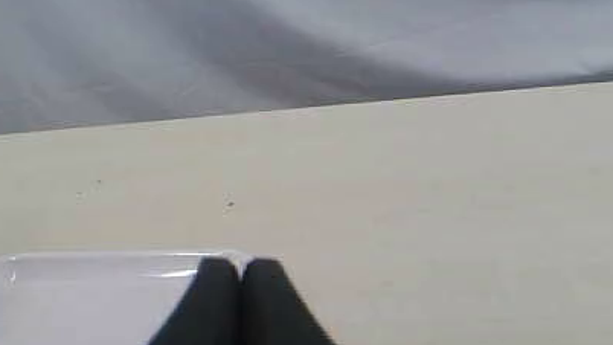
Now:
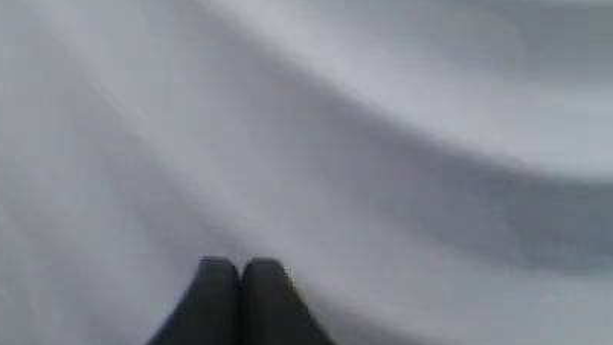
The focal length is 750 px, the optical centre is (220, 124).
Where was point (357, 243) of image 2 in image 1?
out of view
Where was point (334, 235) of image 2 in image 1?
out of view
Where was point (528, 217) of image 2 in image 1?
out of view
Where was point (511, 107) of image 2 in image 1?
out of view
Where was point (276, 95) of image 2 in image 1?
out of view
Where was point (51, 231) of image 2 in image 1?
out of view
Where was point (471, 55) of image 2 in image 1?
out of view
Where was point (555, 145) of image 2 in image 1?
out of view
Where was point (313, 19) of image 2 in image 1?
out of view
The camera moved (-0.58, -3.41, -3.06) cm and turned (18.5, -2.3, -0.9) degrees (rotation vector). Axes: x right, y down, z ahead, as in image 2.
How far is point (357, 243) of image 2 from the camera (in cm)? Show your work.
Same point in image 1: out of view, so can't triangulate
Depth by eye ≈ 123.6 cm
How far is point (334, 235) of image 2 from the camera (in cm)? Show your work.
Same point in image 1: out of view, so can't triangulate
Depth by eye ≈ 123.8 cm
